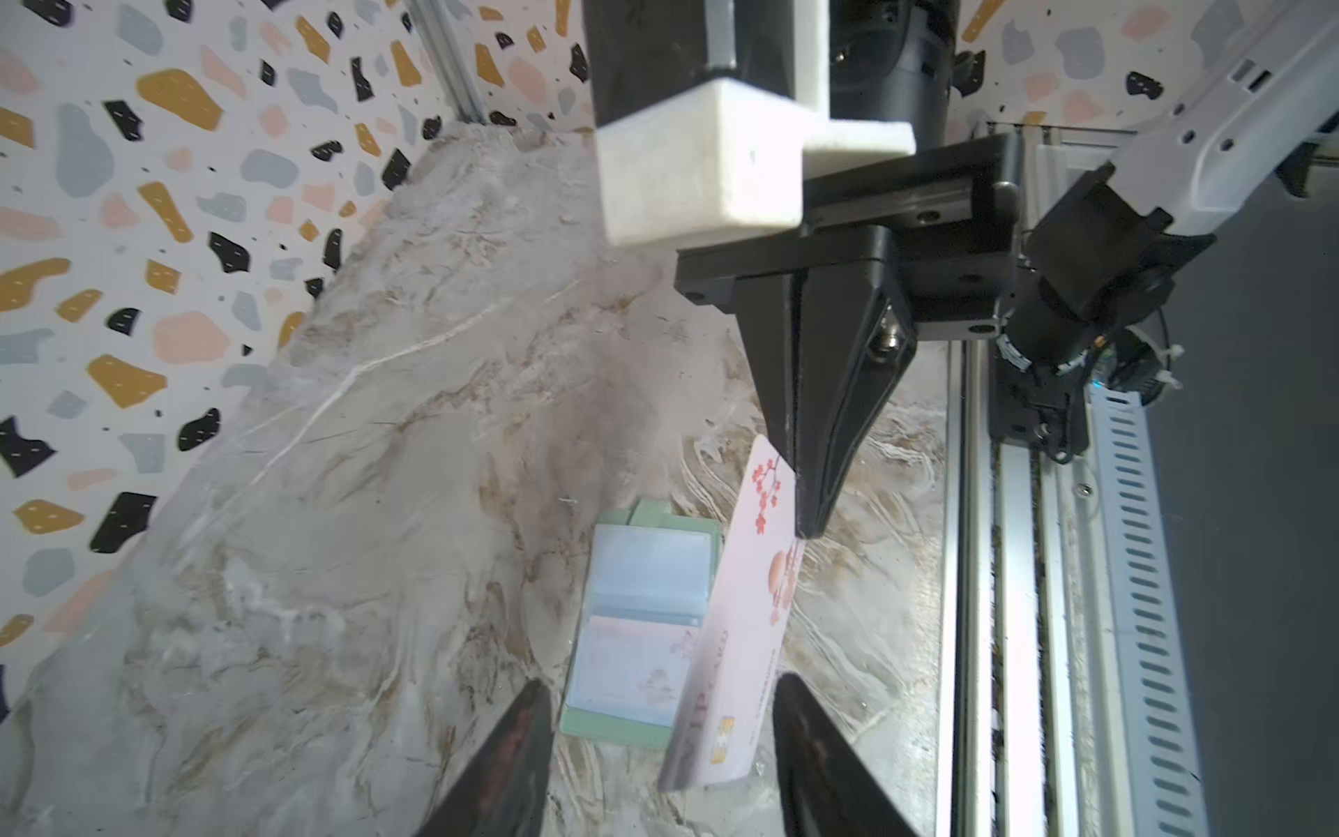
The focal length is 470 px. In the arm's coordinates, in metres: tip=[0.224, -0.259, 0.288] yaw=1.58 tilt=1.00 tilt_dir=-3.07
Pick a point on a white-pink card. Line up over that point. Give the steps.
White-pink card: pixel (732, 672)
Going straight down, the gripper lands at: (665, 718)
Error right in the image ≈ 0.017 m
Error up in the image ≈ 0.011 m
Image right, in the arm's axes = (cos(yaw), sin(yaw)) = (cos(1.58), sin(1.58)) = (-0.009, 1.000)
Image up, in the arm's axes = (-sin(yaw), cos(yaw)) = (-1.000, -0.009)
Move = error right * image right + error up * image up = 0.017 * (-0.009, 1.000) + 0.011 * (-1.000, -0.009) = (-0.011, 0.017) m
New position = tip + move = (0.224, -0.259) + (-0.011, 0.017) = (0.213, -0.242) m
Distance to move = sqrt((-0.011)^2 + 0.017^2) = 0.02025 m
Lined up already (within 0.02 m)? 0.02025 >= 0.02, so no
